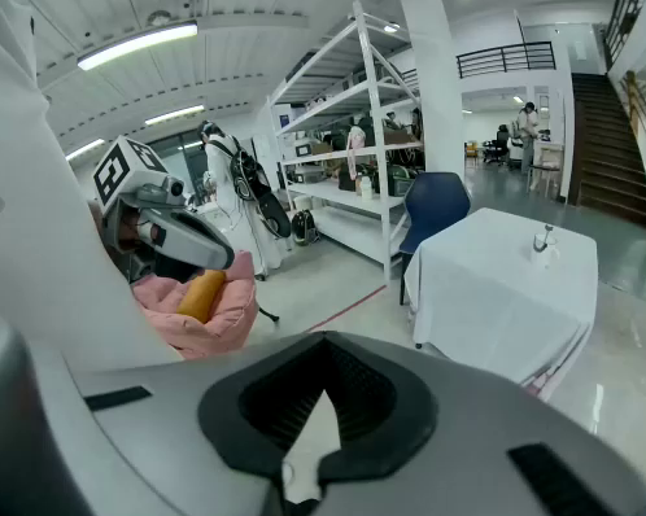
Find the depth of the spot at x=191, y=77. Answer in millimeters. Approximately 2153 mm.
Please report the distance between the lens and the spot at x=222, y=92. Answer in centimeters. The depth is 313 cm.
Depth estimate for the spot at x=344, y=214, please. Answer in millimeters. Close to 2586 mm.
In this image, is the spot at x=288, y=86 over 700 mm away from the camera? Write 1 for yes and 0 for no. 1
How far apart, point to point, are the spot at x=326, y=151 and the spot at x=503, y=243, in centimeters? 170 cm
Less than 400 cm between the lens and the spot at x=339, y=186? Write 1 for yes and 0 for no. 1
